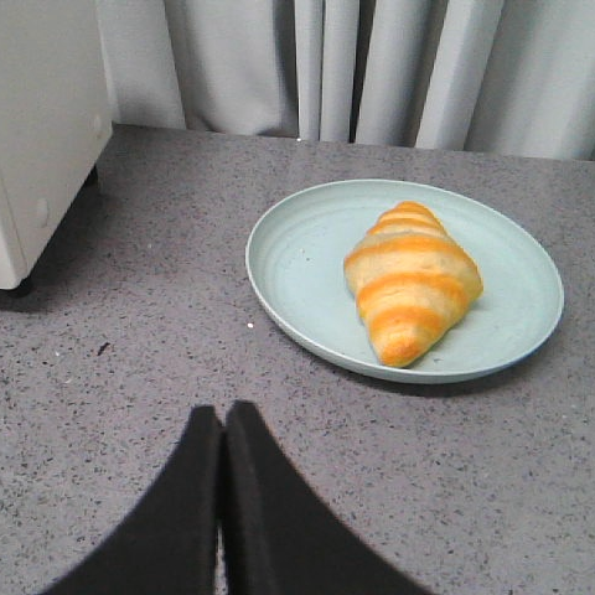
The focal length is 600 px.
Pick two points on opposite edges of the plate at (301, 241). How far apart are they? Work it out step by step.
Real size ≈ 19.7 cm
Edge pixels: (245, 250), (560, 313)
Size in pixels = √((560 - 245)² + (313 - 250)²) = 321 px
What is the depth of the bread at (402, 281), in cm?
38.1
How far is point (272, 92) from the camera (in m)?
0.59
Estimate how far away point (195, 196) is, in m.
0.51
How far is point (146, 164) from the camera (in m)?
0.55
